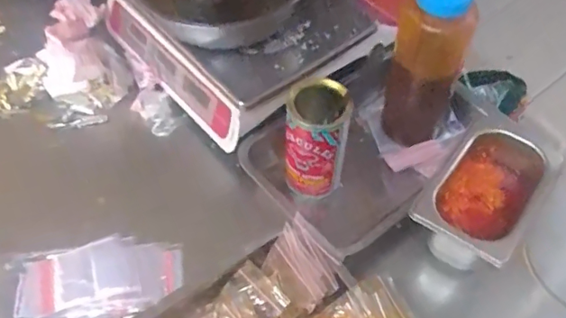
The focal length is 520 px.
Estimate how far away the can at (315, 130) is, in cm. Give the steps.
Edge pixels: (320, 78), (316, 197)
Real span ≈ 14.2 cm
Apparent span = √((320 - 316)² + (197 - 78)²) = 119 px
Depth = focal length · real span / apparent span = 520 · 14.2 / 119 = 62.1 cm
